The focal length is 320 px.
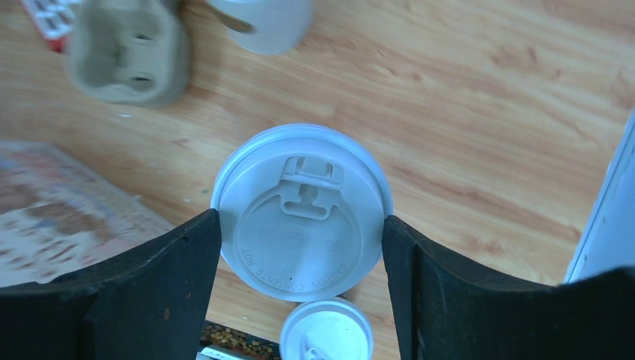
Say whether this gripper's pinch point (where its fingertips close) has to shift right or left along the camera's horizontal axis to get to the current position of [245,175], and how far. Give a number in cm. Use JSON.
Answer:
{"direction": "left", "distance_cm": 2.3}

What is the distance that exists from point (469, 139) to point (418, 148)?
63 millimetres

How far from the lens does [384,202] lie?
0.144m

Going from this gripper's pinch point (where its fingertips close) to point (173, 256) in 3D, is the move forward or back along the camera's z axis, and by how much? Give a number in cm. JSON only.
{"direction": "back", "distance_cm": 5.2}

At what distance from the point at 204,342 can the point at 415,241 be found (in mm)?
408

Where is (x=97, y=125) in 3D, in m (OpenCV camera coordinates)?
(-0.263, -0.064, 0.387)

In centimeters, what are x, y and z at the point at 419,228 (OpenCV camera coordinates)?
(13.1, 6.2, 39.8)

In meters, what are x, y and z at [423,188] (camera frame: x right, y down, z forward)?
(0.134, 0.013, 0.393)

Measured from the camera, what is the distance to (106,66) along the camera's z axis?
33.5cm

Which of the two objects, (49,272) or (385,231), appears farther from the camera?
(49,272)

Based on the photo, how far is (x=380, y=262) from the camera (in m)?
0.400

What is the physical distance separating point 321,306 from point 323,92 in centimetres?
23.8

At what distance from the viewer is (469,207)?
0.395 m

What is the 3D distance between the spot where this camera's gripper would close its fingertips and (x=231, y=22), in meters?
0.230

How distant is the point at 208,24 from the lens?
0.379 m

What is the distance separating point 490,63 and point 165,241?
0.413m

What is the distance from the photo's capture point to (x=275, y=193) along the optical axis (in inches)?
5.40

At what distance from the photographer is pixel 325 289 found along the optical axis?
15.3cm

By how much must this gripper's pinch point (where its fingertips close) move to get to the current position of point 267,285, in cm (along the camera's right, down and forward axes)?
(-1.6, 3.3, 0.4)

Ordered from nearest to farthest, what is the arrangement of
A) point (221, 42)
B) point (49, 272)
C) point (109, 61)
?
point (49, 272) → point (109, 61) → point (221, 42)

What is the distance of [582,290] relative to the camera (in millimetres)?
40

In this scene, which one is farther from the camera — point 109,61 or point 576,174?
point 576,174

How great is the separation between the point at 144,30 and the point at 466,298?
389mm

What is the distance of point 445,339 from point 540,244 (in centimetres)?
41.2

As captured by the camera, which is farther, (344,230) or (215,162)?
(215,162)

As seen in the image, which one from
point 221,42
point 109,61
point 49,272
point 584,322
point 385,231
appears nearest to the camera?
point 584,322

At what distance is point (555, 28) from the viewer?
1.247 feet
